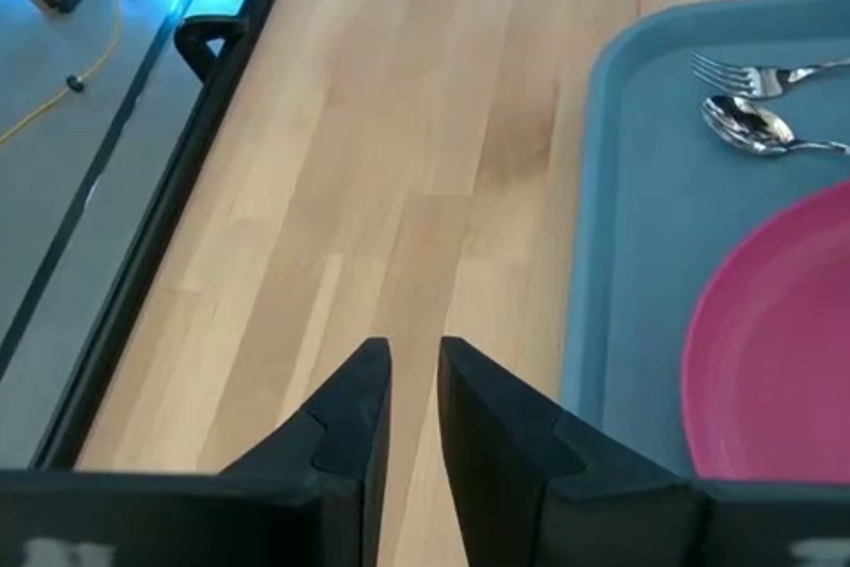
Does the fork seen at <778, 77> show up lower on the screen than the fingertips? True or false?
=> False.
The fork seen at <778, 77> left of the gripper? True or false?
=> false
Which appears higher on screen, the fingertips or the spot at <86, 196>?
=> The spot at <86, 196> is higher in the picture.
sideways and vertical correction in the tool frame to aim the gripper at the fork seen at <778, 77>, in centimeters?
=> Move 25.8 cm to the right and 4.5 cm up.
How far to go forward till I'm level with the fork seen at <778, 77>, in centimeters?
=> Around 28.6 cm to go.
